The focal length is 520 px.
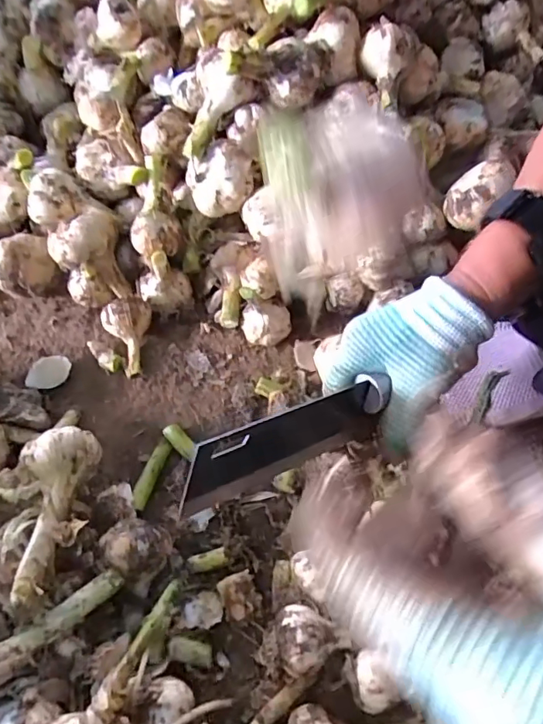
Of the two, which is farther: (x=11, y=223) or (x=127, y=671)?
(x=11, y=223)

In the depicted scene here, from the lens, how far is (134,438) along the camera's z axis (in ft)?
1.536

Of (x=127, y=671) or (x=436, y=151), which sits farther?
(x=436, y=151)

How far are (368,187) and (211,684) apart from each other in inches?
14.05

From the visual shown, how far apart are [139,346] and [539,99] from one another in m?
0.524

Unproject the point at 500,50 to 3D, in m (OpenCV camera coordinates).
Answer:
(0.225, -0.306, 0.512)

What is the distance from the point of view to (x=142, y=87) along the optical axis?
1.719 feet

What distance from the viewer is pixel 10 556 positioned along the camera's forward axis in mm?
355

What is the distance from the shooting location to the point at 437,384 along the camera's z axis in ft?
0.990

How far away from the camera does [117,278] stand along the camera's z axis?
517 mm

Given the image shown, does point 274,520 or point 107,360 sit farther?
point 107,360

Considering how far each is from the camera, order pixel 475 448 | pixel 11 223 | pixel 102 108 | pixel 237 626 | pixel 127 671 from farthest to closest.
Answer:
pixel 11 223 > pixel 102 108 > pixel 237 626 > pixel 127 671 > pixel 475 448

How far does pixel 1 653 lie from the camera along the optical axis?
316 mm

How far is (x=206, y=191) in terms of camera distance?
47.1cm

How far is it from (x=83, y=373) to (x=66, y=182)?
0.186 meters

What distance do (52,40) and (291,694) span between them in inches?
25.82

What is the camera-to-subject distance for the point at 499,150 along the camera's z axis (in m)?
0.491

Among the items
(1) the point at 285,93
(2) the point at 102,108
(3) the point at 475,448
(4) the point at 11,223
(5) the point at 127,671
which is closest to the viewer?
(3) the point at 475,448

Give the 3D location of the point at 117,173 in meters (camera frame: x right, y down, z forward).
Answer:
(-0.150, -0.183, 0.506)

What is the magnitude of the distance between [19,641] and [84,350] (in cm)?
26.9

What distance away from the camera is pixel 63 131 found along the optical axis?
0.550 metres

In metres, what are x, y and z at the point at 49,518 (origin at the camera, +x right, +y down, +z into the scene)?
(-0.159, 0.112, 0.372)
